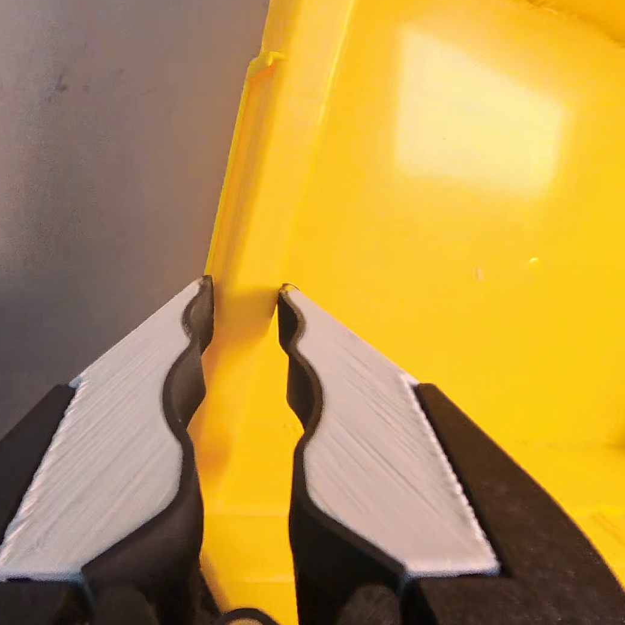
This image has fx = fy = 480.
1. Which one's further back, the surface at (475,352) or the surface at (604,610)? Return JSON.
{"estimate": "surface at (475,352)"}
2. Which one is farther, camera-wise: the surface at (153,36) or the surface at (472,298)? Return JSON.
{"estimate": "surface at (472,298)"}
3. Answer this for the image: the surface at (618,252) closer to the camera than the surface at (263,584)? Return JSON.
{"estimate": false}
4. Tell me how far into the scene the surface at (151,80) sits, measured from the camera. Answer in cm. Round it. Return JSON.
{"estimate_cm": 18}
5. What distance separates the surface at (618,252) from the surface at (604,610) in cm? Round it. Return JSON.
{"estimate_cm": 22}
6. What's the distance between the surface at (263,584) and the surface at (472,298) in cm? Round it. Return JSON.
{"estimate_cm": 15}
